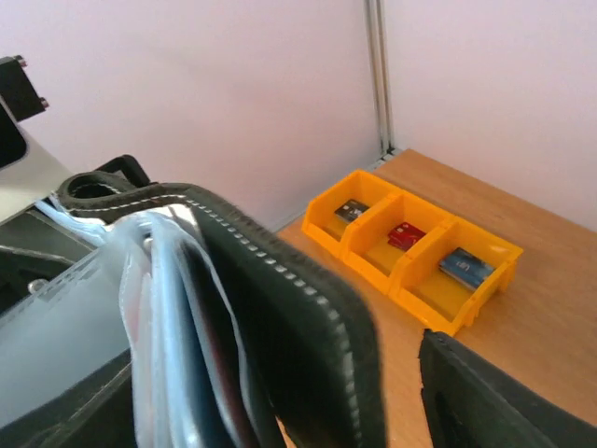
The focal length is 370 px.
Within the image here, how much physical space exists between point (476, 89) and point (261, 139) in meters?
0.42

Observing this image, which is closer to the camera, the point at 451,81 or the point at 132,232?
the point at 132,232

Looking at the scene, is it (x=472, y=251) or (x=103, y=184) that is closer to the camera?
(x=103, y=184)

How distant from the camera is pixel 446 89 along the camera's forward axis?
734 millimetres

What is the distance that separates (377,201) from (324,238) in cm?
14.7

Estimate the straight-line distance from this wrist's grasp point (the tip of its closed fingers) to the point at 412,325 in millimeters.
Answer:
549

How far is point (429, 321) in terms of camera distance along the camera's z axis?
1.828 feet

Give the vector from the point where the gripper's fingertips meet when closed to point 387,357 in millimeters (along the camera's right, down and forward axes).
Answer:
(141, 178, 471)

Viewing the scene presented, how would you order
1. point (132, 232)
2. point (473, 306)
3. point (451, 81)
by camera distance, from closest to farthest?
point (132, 232), point (473, 306), point (451, 81)

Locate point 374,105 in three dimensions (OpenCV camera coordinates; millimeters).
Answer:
(193, -283, 901)

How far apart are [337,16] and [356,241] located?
17.69 inches

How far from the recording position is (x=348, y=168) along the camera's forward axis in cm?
95.8

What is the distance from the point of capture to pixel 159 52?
1.909ft

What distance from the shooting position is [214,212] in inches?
3.23

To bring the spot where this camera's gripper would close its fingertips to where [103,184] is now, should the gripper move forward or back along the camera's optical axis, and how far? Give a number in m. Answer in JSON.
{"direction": "forward", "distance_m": 0.055}

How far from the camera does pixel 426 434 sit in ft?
1.58

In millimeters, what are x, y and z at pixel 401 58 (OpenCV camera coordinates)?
(228, -352, 788)

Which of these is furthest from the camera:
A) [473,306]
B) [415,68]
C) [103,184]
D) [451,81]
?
[415,68]

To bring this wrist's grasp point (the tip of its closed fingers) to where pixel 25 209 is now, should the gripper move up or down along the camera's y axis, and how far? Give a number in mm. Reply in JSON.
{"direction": "up", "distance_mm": 39}

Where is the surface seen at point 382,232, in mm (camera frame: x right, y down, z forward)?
(171, 23, 723)

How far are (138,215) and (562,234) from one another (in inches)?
29.77

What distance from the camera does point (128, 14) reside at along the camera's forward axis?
534 mm

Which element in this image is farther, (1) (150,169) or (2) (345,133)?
(2) (345,133)

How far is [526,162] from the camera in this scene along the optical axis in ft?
2.21

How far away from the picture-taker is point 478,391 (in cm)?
6.5

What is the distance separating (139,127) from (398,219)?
1.678 ft

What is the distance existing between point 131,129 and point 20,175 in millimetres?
509
